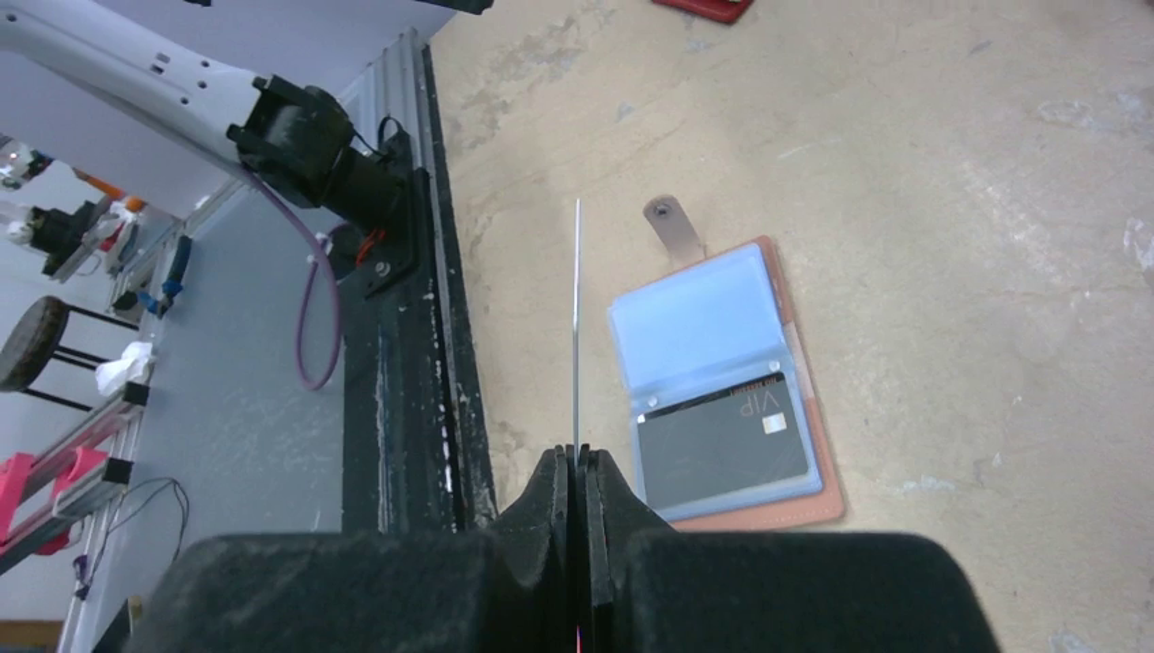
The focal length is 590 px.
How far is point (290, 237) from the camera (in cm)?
70.3
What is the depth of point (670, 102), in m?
0.435
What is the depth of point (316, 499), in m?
0.482
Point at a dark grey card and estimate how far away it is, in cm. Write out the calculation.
Position in the image: (719, 441)
Endpoints: (641, 461), (796, 422)
Size in the image = √((796 - 641)² + (461 - 422)²) = 160 px
True size ≈ 8.5 cm
Distance from the camera = focal length × true size / size in the image = 590 × 8.5 / 160 = 31.3 cm
